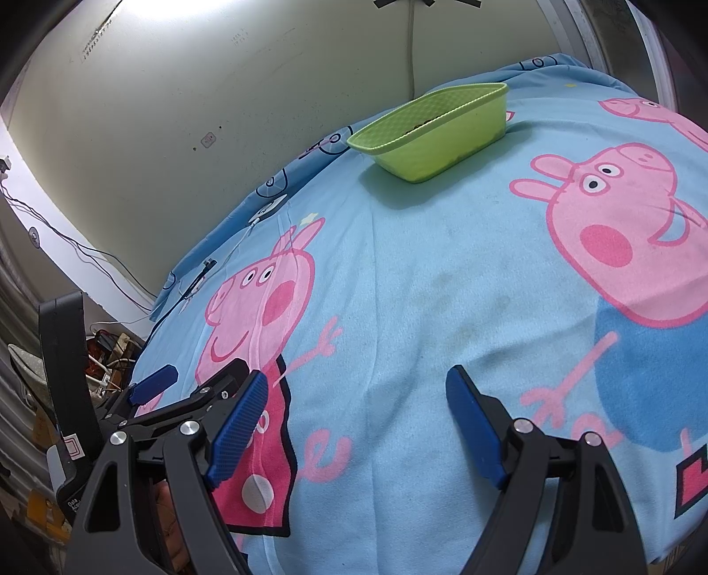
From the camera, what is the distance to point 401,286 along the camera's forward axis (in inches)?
6.70

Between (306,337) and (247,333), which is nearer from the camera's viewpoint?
(306,337)

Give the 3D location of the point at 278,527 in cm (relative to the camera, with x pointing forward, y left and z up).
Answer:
(10.9, 4.3, -12.5)

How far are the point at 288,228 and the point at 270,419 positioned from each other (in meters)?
0.266

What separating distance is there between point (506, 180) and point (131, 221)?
80.6 centimetres

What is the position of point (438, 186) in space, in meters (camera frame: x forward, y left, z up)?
(0.219, -0.073, 0.102)

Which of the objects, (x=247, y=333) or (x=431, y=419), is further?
(x=247, y=333)

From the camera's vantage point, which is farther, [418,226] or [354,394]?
[418,226]

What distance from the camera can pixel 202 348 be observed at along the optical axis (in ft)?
0.974

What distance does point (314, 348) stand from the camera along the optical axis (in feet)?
0.594

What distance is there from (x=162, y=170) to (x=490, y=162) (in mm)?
629

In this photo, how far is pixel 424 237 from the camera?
187mm

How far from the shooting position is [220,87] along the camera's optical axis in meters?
0.343

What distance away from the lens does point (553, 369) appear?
9.2cm

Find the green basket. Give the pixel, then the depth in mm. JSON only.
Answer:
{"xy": [432, 142], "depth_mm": 200}

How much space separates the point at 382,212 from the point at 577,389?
21.2 centimetres

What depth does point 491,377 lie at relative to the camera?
108 mm

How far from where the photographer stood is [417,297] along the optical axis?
15.7cm
